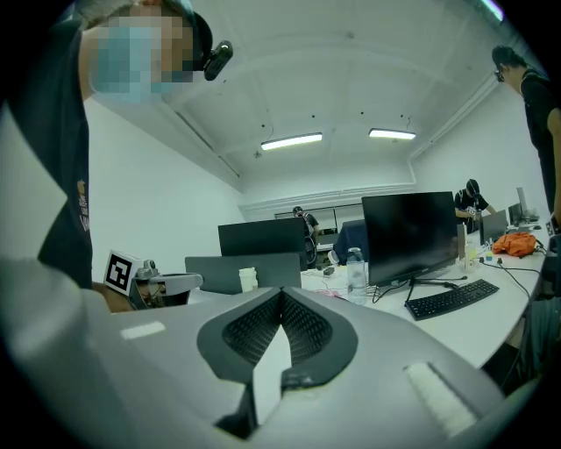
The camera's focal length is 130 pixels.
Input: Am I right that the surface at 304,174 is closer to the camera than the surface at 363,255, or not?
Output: no
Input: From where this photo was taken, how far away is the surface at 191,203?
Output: 2.07 meters
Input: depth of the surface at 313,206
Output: 3.90 meters
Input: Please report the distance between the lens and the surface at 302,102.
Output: 1.98 meters
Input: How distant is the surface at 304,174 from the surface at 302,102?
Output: 1.96 meters
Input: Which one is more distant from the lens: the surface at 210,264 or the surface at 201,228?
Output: the surface at 201,228
